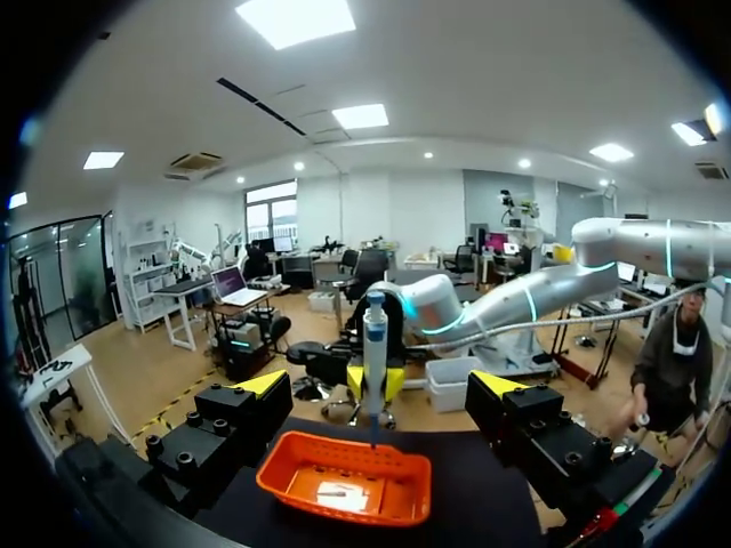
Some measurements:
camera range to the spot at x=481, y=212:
4.7 metres
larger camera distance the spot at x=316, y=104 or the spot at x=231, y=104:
the spot at x=316, y=104
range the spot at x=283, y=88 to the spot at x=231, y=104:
0.6 metres
